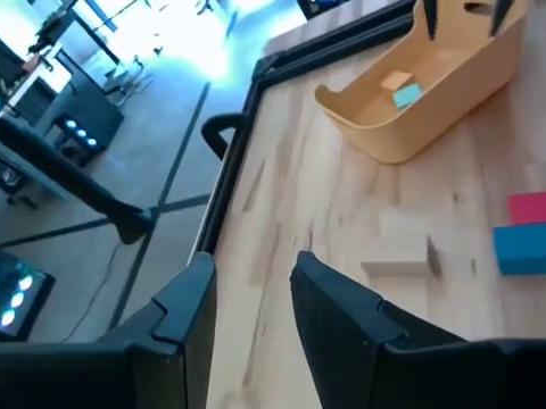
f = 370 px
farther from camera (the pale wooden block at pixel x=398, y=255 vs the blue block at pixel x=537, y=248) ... the pale wooden block
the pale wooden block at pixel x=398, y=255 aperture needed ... 3.8 cm
